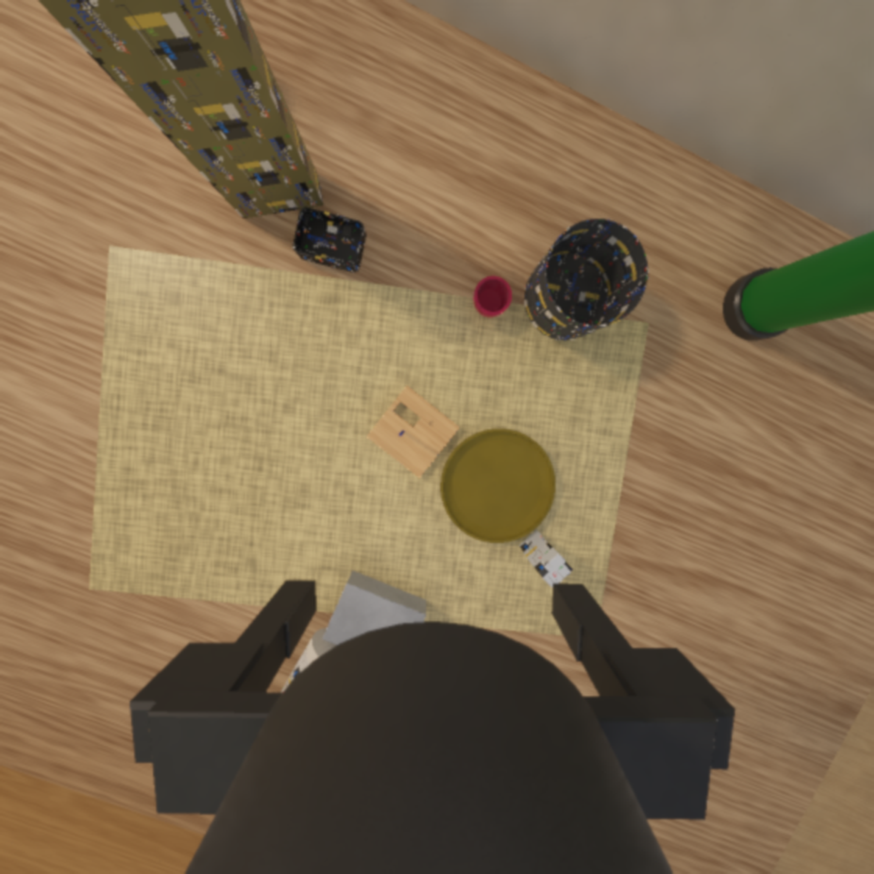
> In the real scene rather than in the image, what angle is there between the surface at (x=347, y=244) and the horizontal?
0 degrees
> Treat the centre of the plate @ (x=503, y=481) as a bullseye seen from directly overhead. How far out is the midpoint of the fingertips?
0.100 metres
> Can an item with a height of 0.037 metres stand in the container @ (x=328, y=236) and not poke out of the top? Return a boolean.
False
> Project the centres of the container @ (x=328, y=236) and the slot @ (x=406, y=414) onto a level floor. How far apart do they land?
0.235 metres
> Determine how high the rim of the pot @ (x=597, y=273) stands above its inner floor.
0.080 metres
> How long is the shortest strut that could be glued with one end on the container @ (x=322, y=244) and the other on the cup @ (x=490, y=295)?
0.148 metres
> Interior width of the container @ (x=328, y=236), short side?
0.051 metres
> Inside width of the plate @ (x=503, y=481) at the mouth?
0.146 metres
